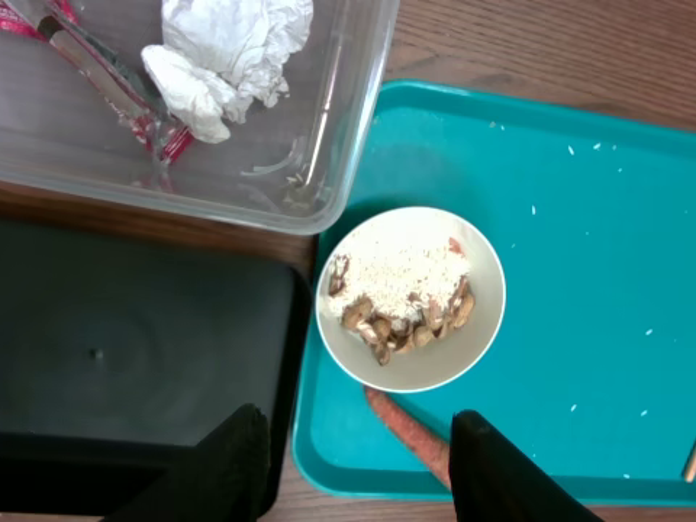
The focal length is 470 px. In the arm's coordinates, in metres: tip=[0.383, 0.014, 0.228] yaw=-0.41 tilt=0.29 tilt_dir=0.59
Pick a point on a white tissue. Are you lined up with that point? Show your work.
White tissue: pixel (232, 38)
Going straight down, the gripper lands at: (304, 240)
Error right in the image ≈ -0.039 m
Error up in the image ≈ 0.116 m
Image right, in the arm's axes = (cos(yaw), sin(yaw)) = (cos(-0.41), sin(-0.41)) = (0.917, -0.399)
Image up, in the arm's axes = (-sin(yaw), cos(yaw)) = (0.399, 0.917)
Move = error right × image right + error up × image up = -0.039 × (0.917, -0.399) + 0.116 × (0.399, 0.917) = (0.011, 0.122) m
Goal = tip + move = (0.383, 0.014) + (0.011, 0.122) = (0.394, 0.136) m
Length of the move = √(0.011² + 0.122²) = 0.122 m
Lined up (within 0.02 m)? 0.122 ≥ 0.02, so no
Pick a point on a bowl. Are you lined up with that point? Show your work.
Bowl: pixel (419, 370)
Going straight down, the gripper lands at: (304, 240)
Error right in the image ≈ 0.073 m
Error up in the image ≈ -0.084 m
Image right, in the arm's axes = (cos(yaw), sin(yaw)) = (cos(-0.41), sin(-0.41)) = (0.917, -0.399)
Image up, in the arm's axes = (-sin(yaw), cos(yaw)) = (0.399, 0.917)
Move = error right × image right + error up × image up = 0.073 × (0.917, -0.399) + (-0.084) × (0.399, 0.917) = (0.033, -0.106) m
Goal = tip + move = (0.383, 0.014) + (0.033, -0.106) = (0.416, -0.092) m
Length of the move = √(0.033² + (-0.106)²) = 0.111 m
Lined up (within 0.02 m)? 0.111 ≥ 0.02, so no
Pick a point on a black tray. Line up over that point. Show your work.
Black tray: pixel (87, 342)
Going straight down, the gripper lands at: (304, 240)
Error right in the image ≈ -0.145 m
Error up in the image ≈ -0.066 m
Image right, in the arm's axes = (cos(yaw), sin(yaw)) = (cos(-0.41), sin(-0.41)) = (0.917, -0.399)
Image up, in the arm's axes = (-sin(yaw), cos(yaw)) = (0.399, 0.917)
Move = error right × image right + error up × image up = -0.145 × (0.917, -0.399) + (-0.066) × (0.399, 0.917) = (-0.159, -0.003) m
Goal = tip + move = (0.383, 0.014) + (-0.159, -0.003) = (0.224, 0.011) m
Length of the move = √((-0.159)² + (-0.003)²) = 0.159 m
Lined up before the move (within 0.02 m)? 0.159 ≥ 0.02, so no
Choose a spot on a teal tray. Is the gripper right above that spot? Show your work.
Teal tray: pixel (628, 212)
Going straight down, the gripper lands at: (304, 240)
Error right in the image ≈ 0.240 m
Error up in the image ≈ 0.018 m
Image right, in the arm's axes = (cos(yaw), sin(yaw)) = (cos(-0.41), sin(-0.41)) = (0.917, -0.399)
Image up, in the arm's axes = (-sin(yaw), cos(yaw)) = (0.399, 0.917)
Move = error right × image right + error up × image up = 0.240 × (0.917, -0.399) + 0.018 × (0.399, 0.917) = (0.227, -0.079) m
Goal = tip + move = (0.383, 0.014) + (0.227, -0.079) = (0.610, -0.065) m
Length of the move = √(0.227² + (-0.079)²) = 0.240 m
Lined up (within 0.02 m)? 0.240 ≥ 0.02, so no
